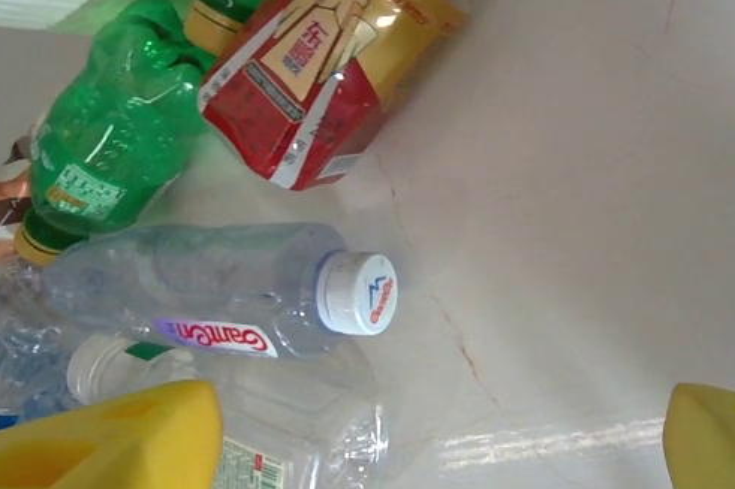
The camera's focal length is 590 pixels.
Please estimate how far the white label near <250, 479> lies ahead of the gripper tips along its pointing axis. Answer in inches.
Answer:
3.1 in
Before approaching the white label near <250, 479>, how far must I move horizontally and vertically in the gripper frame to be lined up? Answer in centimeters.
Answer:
7.2 cm left; 11.9 cm down
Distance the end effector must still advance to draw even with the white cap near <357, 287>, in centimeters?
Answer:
10.8 cm
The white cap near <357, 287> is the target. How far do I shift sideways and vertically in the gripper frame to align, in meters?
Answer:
0.031 m left; 0.052 m down
